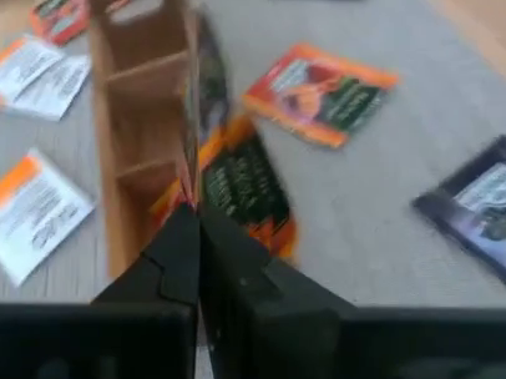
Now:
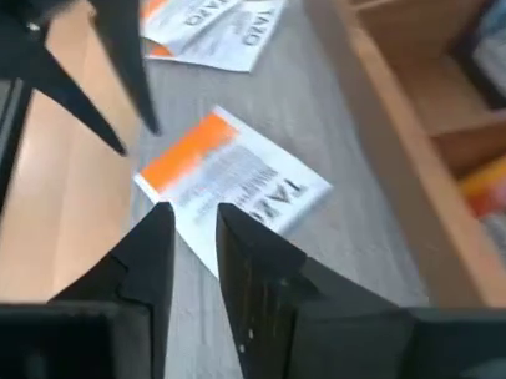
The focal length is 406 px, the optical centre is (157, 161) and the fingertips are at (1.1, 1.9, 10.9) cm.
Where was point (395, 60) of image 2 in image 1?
[138, 115]
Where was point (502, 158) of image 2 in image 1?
[164, 188]
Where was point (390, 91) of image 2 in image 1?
[107, 145]
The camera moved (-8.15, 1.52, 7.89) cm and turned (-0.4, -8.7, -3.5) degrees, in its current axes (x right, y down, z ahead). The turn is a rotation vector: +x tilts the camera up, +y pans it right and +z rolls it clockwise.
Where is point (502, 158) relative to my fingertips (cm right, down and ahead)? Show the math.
In image 1: (164, 188)
Lens distortion: small
Without the rotation = (164, 188) rotated by (0.4, 8.7, 3.5) degrees = (225, 188)
Shift in x = 225 - 502 = -277 px
Pixels from centre = 225 - 157 = 68 px
Depth = (focal length * move right - pixels from centre * move ahead) / shift = (406 * (-8.15) - 68 * 7.89) / (-277) = (-3308.9 - 536.52) / (-277) = -3845.42 / (-277) = 13.9 cm
Right of the camera ~ 12.0 cm
Down from the camera ~ -0.1 cm
From the fingertips = (right, down, depth) - fingertips = (12.0, -0.1, 13.9) - (1.1, 1.9, 10.9) = (10.9, -2.0, 3.0) cm
Between the fingers? no
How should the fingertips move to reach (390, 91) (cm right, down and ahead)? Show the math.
In image 1: (107, 145)
Lens distortion: small
Without the rotation = (107, 145) rotated by (0.4, 8.7, 3.5) degrees = (170, 141)
Shift in x = 170 - 390 = -220 px
Pixels from centre = 170 - 157 = 13 px
Depth = (focal length * move right - pixels from centre * move ahead) / shift = (406 * (-8.15) - 13 * 7.89) / (-220) = (-3308.9 - 102.57) / (-220) = -3411.47 / (-220) = 15.5 cm
Right of the camera = (x - centre x) * depth / focal length = (390 - 157) * 15.5 / 406 = 8.9 cm
Down from the camera = (y - centre y) * depth / focal length = (91 - 161) * 15.5 / 406 = -2.7 cm
From the fingertips = (right, down, depth) - fingertips = (8.9, -2.7, 15.5) - (1.1, 1.9, 10.9) = (7.8, -4.6, 4.6) cm
Between the fingers? no
